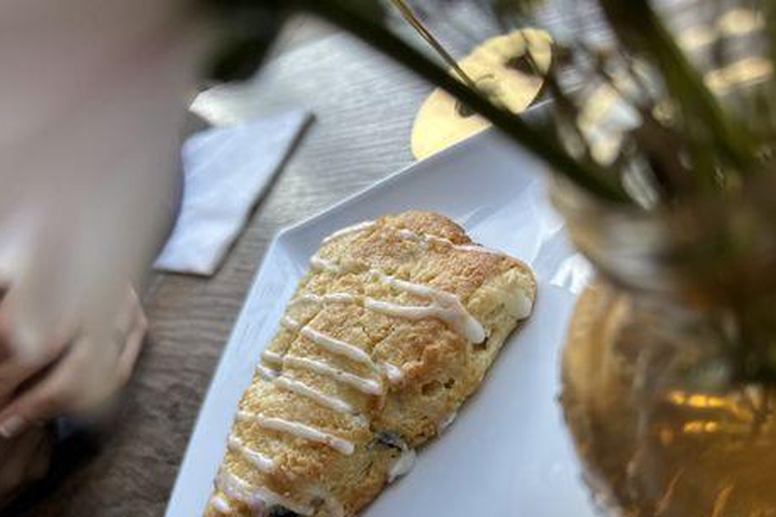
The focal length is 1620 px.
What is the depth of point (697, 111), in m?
0.367
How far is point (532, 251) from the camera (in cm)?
60.0
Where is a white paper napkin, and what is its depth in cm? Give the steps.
Position in the image: (224, 189)
Opposite edges: (171, 270), (290, 111)
Apparent size = sqrt((290 - 171)^2 + (270 - 111)^2) = 199 px
Physical size ≈ 9.2 cm
Depth = focal length * physical size / apparent size = 1620 * 9.2 / 199 = 74.9 cm
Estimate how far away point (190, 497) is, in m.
0.601
